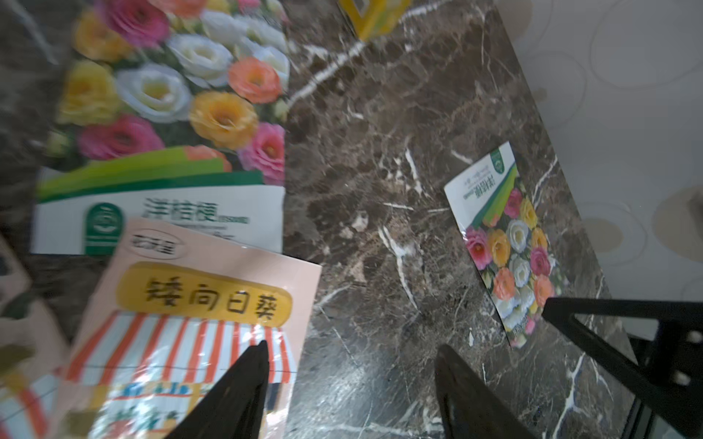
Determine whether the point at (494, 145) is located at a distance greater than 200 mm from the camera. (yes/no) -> yes
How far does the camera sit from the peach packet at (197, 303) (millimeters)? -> Around 138 mm.
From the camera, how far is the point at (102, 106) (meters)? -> Somewhere near 0.134 m.
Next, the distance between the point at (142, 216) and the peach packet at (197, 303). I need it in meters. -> roughly 0.054 m
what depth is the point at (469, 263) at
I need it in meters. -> 0.237 m from the camera.
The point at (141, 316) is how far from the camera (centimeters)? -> 12.4 cm or so.
